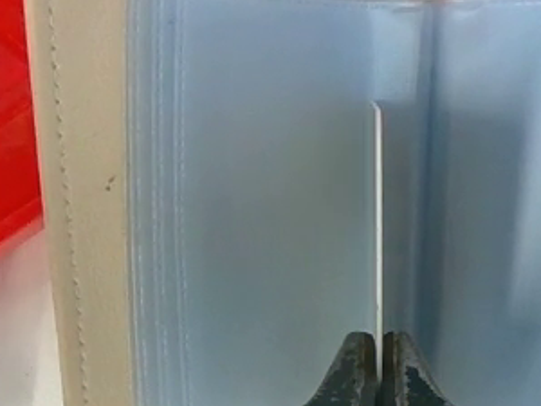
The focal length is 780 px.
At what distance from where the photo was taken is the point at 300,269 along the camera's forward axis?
165mm

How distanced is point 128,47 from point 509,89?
7.5 centimetres

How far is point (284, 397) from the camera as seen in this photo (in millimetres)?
168

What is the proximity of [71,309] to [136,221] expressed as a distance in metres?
0.021

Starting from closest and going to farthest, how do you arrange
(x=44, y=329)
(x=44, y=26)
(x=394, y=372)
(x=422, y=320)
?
(x=394, y=372) → (x=44, y=26) → (x=422, y=320) → (x=44, y=329)

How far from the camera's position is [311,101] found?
0.534 feet

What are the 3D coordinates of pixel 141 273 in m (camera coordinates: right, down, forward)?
(-0.025, 0.014, 0.158)

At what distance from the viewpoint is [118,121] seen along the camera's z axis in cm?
15.5

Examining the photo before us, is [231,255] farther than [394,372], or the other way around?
[231,255]

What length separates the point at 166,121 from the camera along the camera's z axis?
0.514 feet

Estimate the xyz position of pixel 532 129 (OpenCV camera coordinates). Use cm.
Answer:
(5.4, -1.5, 15.6)

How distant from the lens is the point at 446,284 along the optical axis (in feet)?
0.549

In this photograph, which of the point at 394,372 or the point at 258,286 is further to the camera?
the point at 258,286

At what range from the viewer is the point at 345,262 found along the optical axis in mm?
167

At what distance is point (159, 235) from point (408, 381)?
0.219ft

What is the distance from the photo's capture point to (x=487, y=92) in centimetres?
16.0

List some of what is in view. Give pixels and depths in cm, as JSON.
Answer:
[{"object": "tan card holder", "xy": [78, 184], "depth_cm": 15.3}, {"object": "thin card", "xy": [377, 184], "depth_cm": 16.7}]

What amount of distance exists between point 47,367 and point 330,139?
101 millimetres
